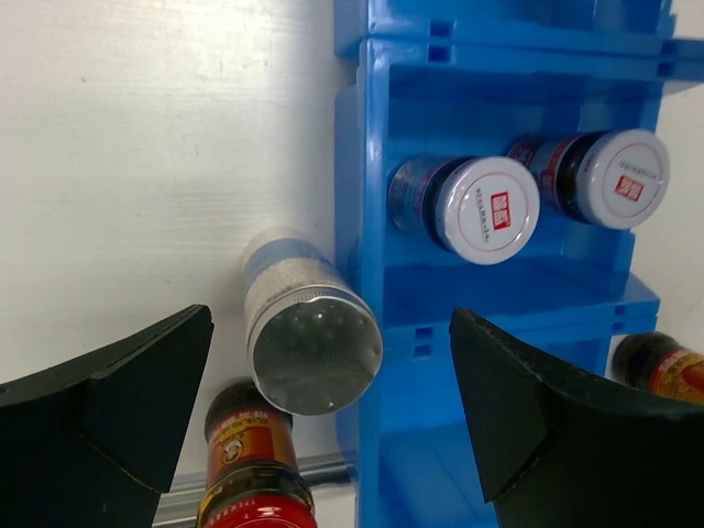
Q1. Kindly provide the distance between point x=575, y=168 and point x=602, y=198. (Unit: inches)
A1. Approximately 1.0 in

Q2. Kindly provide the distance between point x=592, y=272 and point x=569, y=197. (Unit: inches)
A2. Approximately 3.4 in

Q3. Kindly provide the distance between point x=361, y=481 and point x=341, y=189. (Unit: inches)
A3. Approximately 7.1 in

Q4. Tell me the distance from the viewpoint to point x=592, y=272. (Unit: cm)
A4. Approximately 33.0 cm

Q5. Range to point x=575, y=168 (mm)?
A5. Approximately 267 mm

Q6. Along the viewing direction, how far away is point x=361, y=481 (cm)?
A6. Approximately 25.8 cm

